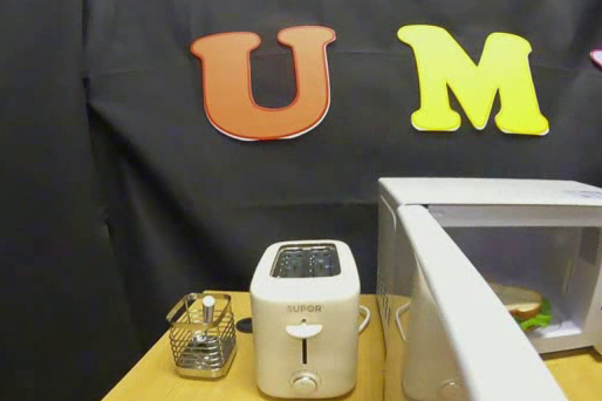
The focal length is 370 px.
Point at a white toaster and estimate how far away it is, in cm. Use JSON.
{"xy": [306, 317], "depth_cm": 35.7}
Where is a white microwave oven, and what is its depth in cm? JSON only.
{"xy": [563, 260], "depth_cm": 41.8}
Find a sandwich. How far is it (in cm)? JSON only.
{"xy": [525, 305], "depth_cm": 39.0}
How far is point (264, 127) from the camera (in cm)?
71.1
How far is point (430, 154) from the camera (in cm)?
69.6
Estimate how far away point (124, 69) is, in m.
0.682
